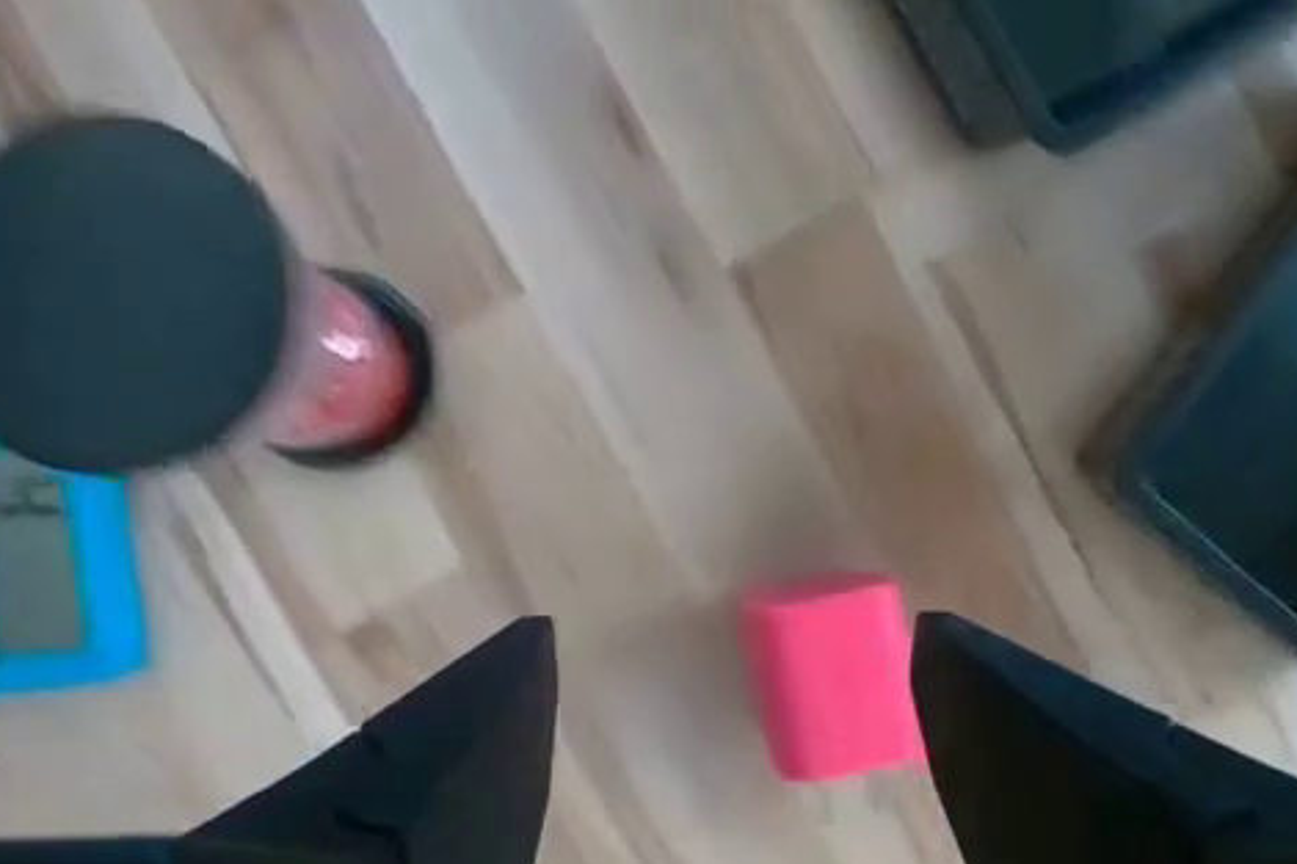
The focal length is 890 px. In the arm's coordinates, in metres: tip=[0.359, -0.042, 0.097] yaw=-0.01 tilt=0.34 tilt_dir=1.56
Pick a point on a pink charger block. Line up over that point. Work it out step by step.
Pink charger block: pixel (823, 627)
Going straight down, the gripper lands at: (713, 561)
Error right in the picture: about 0.021 m
Error up in the picture: about -0.011 m
Picture right, in the arm's axes = (cos(yaw), sin(yaw)) = (cos(-0.01), sin(-0.01)) = (1.000, -0.010)
Picture up, in the arm's axes = (-sin(yaw), cos(yaw)) = (0.010, 1.000)
Move = error right * picture right + error up * picture up = 0.021 * (1.000, -0.010) + (-0.011) * (0.010, 1.000) = (0.021, -0.011) m
Goal = tip + move = (0.359, -0.042) + (0.021, -0.011) = (0.380, -0.053) m
Distance to move = sqrt(0.021^2 + (-0.011)^2) = 0.024 m
Already lined up (within 0.02 m)? 0.024 >= 0.02, so no
